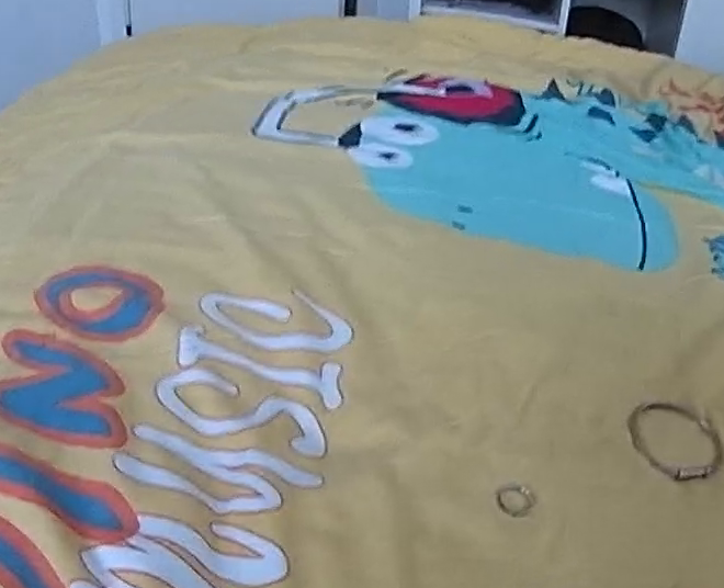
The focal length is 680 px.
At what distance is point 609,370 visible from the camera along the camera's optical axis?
461mm

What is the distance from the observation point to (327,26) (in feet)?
4.016

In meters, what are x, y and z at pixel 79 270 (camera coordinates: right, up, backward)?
(-0.229, 0.027, -0.519)

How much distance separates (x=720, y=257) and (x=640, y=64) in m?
0.727

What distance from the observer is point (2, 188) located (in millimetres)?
664

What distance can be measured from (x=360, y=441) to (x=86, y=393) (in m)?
0.178

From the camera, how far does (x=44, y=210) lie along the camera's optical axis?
2.002 ft

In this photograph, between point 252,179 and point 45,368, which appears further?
point 252,179

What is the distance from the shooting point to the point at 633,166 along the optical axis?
764mm

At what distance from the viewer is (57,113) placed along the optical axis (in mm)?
868

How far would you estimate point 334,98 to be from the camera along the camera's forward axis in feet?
2.878

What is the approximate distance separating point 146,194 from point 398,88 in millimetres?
429

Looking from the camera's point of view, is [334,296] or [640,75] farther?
[640,75]

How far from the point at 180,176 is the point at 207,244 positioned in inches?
5.67

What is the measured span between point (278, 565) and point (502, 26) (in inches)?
45.12

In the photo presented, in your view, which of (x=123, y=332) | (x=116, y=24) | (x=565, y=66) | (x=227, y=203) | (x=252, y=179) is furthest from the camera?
(x=116, y=24)

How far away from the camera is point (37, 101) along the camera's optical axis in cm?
93.1

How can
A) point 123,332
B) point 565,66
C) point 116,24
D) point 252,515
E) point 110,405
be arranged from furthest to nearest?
point 116,24, point 565,66, point 123,332, point 110,405, point 252,515

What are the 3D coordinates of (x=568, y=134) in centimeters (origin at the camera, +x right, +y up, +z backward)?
(25.7, 21.0, -81.3)

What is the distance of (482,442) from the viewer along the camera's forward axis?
398 mm

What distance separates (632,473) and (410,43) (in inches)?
36.51

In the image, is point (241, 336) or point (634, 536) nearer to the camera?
point (634, 536)

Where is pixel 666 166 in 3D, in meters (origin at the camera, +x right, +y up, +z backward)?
(0.377, 0.175, -0.781)
